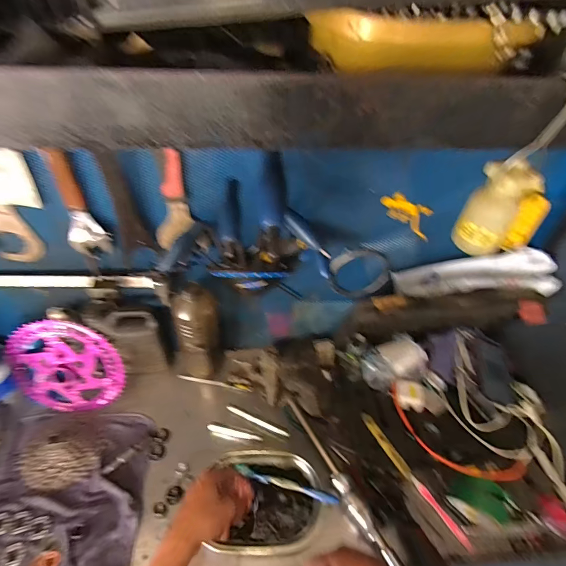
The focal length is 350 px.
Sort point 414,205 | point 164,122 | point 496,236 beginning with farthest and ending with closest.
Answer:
point 414,205
point 496,236
point 164,122

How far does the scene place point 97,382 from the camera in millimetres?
674

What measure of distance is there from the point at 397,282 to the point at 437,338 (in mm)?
164

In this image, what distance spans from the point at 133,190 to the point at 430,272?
1.721 ft

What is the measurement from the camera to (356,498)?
58.1 centimetres

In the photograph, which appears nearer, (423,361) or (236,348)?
(423,361)

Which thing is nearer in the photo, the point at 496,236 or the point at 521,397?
the point at 496,236

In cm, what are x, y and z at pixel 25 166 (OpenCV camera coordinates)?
(-34.2, -15.5, 47.4)

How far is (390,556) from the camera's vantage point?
531 millimetres

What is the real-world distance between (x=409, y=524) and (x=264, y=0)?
0.709 m

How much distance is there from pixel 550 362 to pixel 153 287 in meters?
0.718

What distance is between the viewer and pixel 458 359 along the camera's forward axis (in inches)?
27.16

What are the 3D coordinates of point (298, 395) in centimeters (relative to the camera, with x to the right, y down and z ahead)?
(3.2, 23.0, 71.6)

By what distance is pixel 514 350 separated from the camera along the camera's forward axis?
68.2cm

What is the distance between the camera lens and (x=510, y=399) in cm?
68.5

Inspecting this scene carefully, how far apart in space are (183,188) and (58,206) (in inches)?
7.31

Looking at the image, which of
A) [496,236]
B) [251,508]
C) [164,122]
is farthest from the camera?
[251,508]

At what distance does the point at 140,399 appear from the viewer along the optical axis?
2.432 feet

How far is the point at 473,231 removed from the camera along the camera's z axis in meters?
0.319

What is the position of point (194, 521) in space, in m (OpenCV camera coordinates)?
(-0.110, 0.296, 0.433)

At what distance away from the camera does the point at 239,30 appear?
0.323 meters

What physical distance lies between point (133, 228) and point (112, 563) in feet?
1.692
